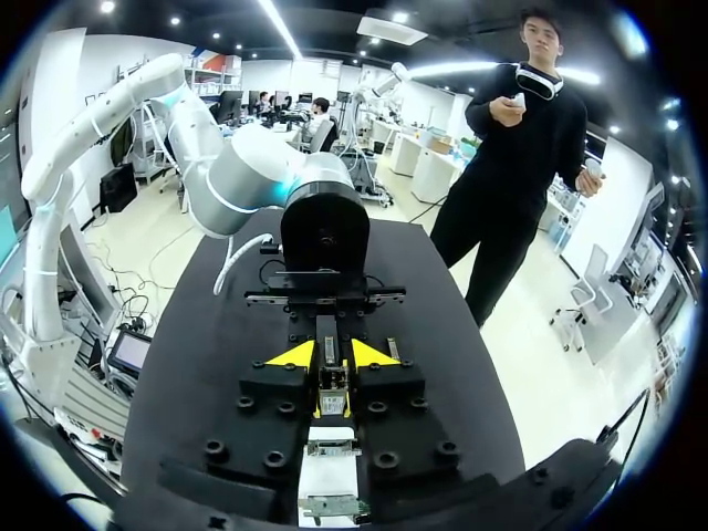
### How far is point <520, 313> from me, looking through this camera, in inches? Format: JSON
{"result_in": 62.1}

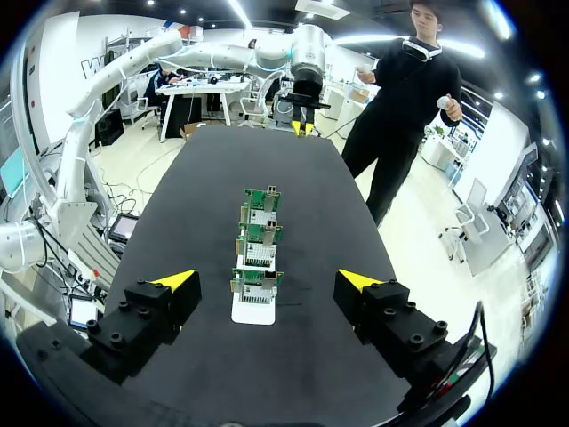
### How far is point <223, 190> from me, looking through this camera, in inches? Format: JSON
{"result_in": 20.8}

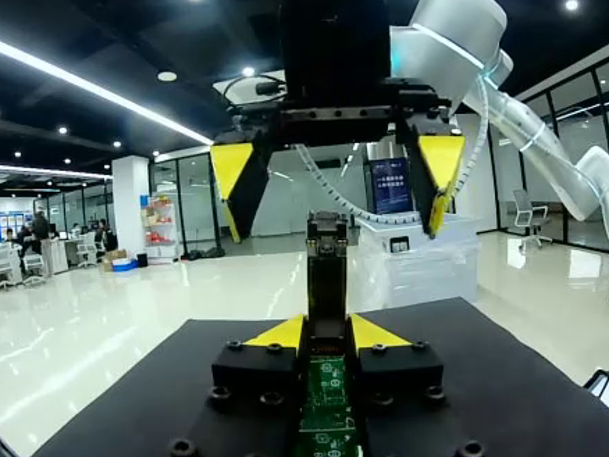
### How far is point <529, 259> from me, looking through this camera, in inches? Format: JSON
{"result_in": 125.5}

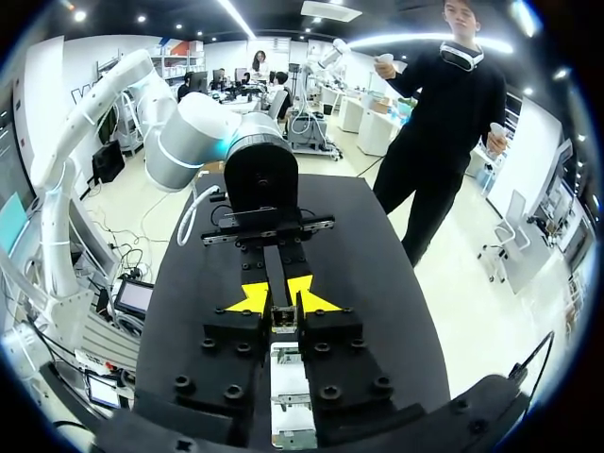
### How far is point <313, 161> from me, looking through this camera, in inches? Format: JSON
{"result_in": 100.2}

